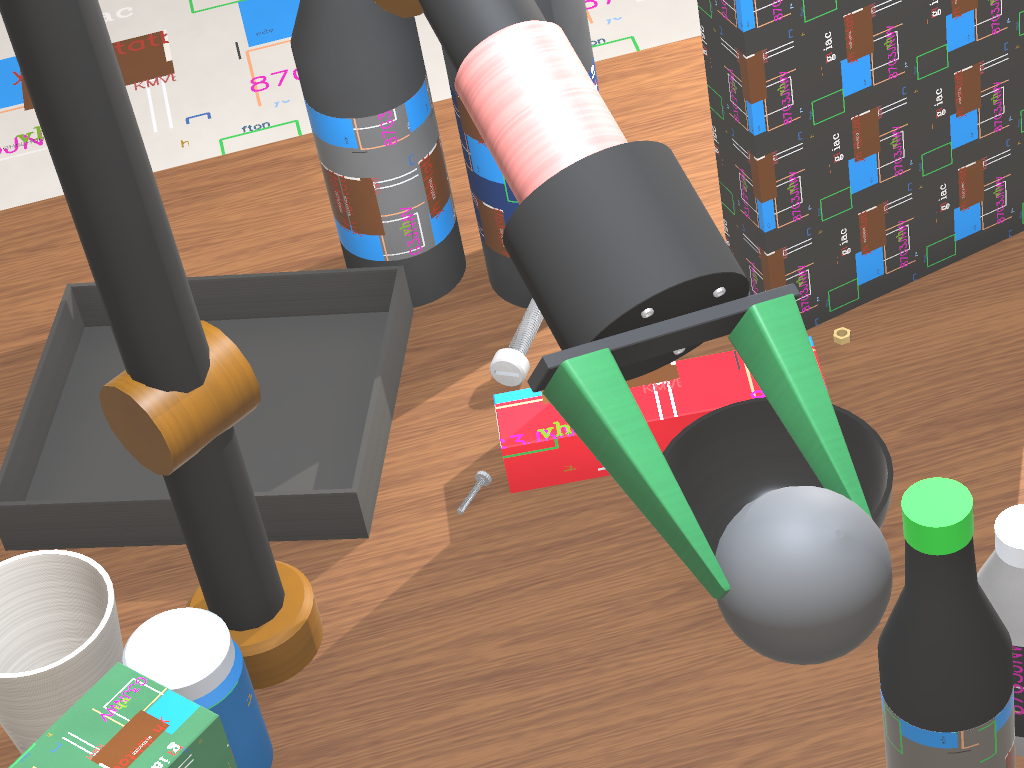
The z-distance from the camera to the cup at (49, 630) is 1.34 meters.
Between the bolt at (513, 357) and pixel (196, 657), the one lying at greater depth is the bolt at (513, 357).
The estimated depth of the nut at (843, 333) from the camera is 1.49 meters.
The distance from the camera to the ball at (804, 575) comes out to 0.89 meters.
